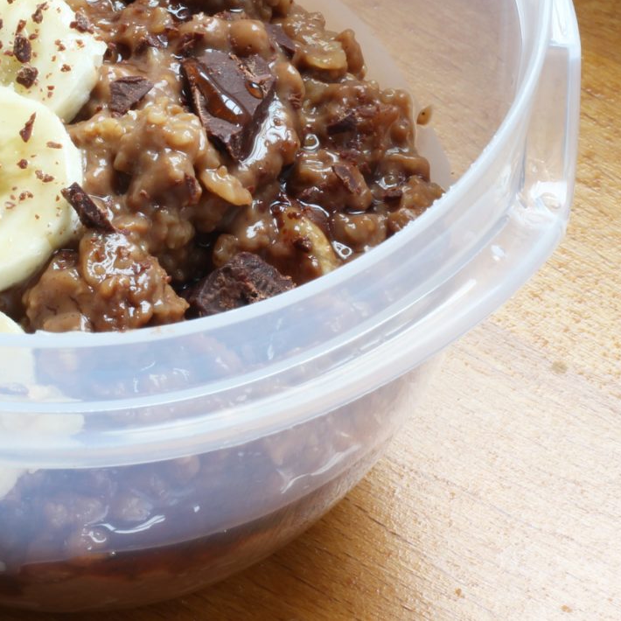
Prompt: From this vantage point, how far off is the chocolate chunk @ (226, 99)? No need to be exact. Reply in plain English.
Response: From the lens, the chocolate chunk @ (226, 99) is about 36cm away.

